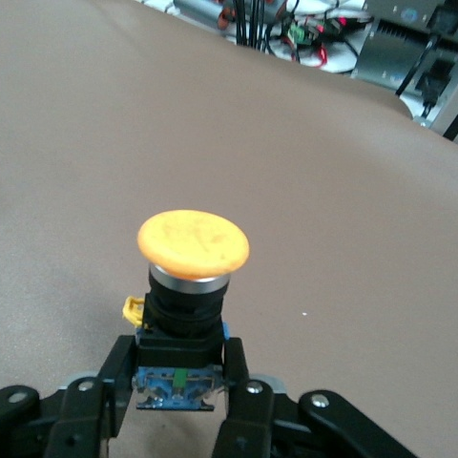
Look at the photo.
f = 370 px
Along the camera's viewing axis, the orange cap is 12 cm out.
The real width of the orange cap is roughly 4 cm.
